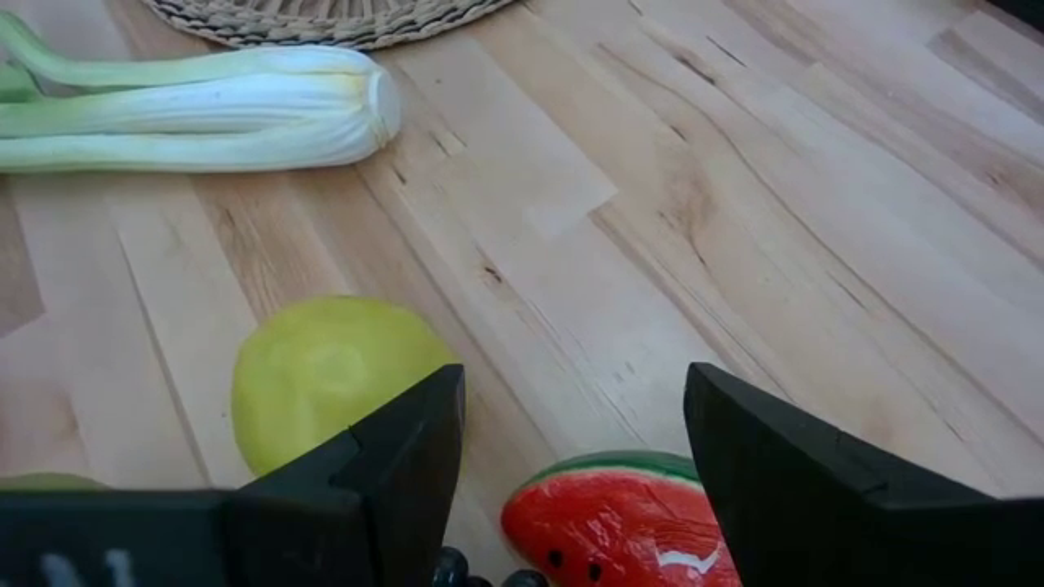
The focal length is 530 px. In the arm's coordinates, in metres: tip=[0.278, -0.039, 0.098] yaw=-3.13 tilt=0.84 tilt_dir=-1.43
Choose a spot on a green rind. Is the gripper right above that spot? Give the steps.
Green rind: at (617, 460)
Going straight down, the gripper lands at: (596, 454)
Gap right in the picture ≈ 0.007 m
Gap up in the picture ≈ -0.002 m
Picture right, in the arm's axes = (cos(yaw), sin(yaw)) = (cos(-3.13), sin(-3.13)) = (-1.000, -0.012)
Picture up, in the arm's axes = (-sin(yaw), cos(yaw)) = (0.012, -1.000)
Move = gap right × picture right + gap up × picture up = 0.007 × (-1.000, -0.012) + (-0.002) × (0.012, -1.000) = (-0.007, 0.002) m
Target = tip + move = (0.278, -0.039) + (-0.007, 0.002) = (0.271, -0.037) m
Distance to move = √((-0.007)² + 0.002²) = 0.007 m
Lined up (within 0.02 m)? 0.007 < 0.02, so yes
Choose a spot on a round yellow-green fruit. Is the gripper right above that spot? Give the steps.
Round yellow-green fruit: at (333, 367)
Going straight down, the gripper lands at: (596, 454)
Gap right in the picture ≈ -0.074 m
Gap up in the picture ≈ 0.019 m
Picture right, in the arm's axes = (cos(yaw), sin(yaw)) = (cos(-3.13), sin(-3.13)) = (-1.000, -0.012)
Picture up, in the arm's axes = (-sin(yaw), cos(yaw)) = (0.012, -1.000)
Move = gap right × picture right + gap up × picture up = -0.074 × (-1.000, -0.012) + 0.019 × (0.012, -1.000) = (0.074, -0.018) m
Target = tip + move = (0.278, -0.039) + (0.074, -0.018) = (0.352, -0.057) m
Distance to move = √(0.074² + (-0.018)²) = 0.076 m
Lined up (within 0.02 m)? 0.076 ≥ 0.02, so no
